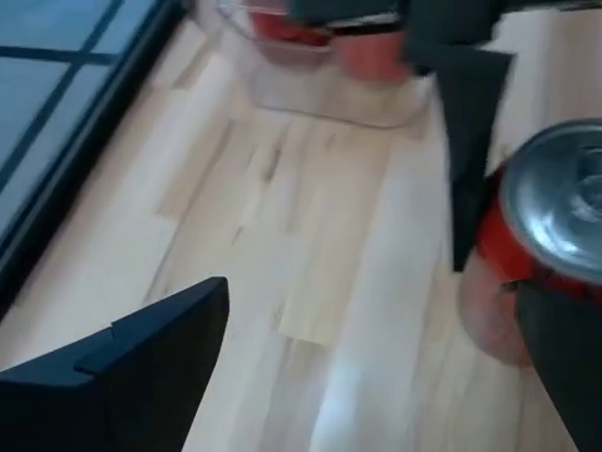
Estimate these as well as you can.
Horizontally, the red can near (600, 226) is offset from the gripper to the right.
